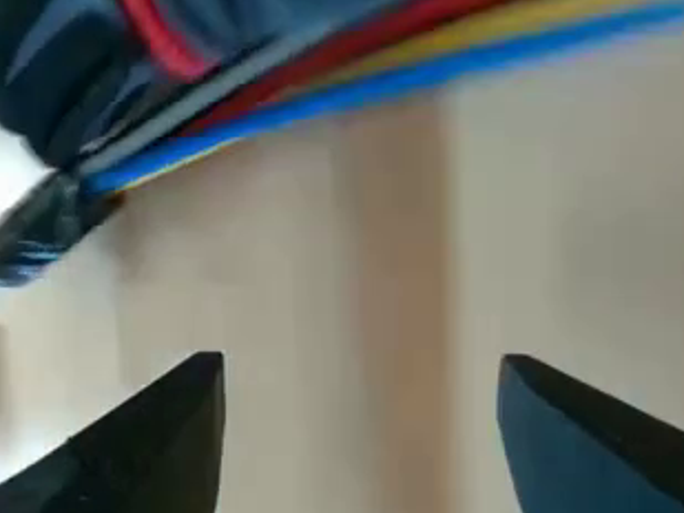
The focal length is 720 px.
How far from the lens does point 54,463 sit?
69 mm

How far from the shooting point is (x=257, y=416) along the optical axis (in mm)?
188

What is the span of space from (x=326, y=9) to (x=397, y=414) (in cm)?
9.7

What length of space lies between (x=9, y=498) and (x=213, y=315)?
0.13m

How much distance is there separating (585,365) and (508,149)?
5.0 centimetres

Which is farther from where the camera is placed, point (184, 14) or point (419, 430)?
point (419, 430)

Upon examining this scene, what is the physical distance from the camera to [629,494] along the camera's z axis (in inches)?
2.90

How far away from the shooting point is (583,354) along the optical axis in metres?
0.16

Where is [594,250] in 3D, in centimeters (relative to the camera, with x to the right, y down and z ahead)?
(5.3, -0.1, 15.6)

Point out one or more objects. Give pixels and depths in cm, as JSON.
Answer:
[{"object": "red cuff", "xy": [147, 16], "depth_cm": 13.0}]

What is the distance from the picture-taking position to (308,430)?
184 mm

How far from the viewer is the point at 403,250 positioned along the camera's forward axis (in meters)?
0.17

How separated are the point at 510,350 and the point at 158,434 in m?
0.11

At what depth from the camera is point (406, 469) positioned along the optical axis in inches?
6.97

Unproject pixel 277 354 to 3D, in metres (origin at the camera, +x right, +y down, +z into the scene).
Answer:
(-0.017, 0.025, 0.184)

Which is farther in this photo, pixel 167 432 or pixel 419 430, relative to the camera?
pixel 419 430

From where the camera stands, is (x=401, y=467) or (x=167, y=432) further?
(x=401, y=467)

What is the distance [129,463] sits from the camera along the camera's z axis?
6.9cm
